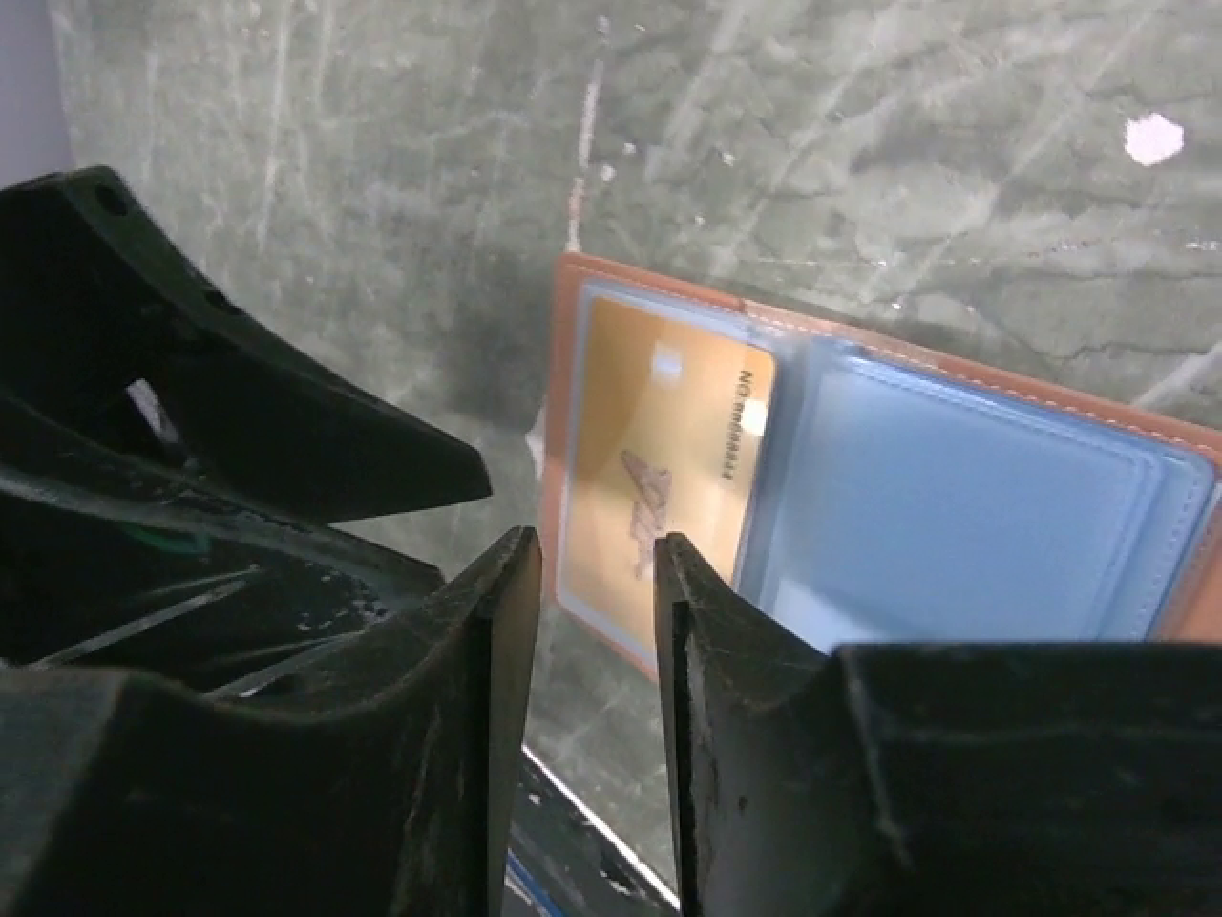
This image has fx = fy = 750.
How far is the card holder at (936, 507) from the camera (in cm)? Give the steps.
Actual span: about 7.2 cm
Edges: (763, 473), (1167, 600)
Span in the image = sqrt((1167 - 763)^2 + (600 - 473)^2) = 423 px
Depth = focal length * actual span / span in the image = 750 * 7.2 / 423 = 12.8 cm
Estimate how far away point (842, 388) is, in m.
0.143
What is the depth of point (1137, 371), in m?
0.116
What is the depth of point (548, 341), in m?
0.211
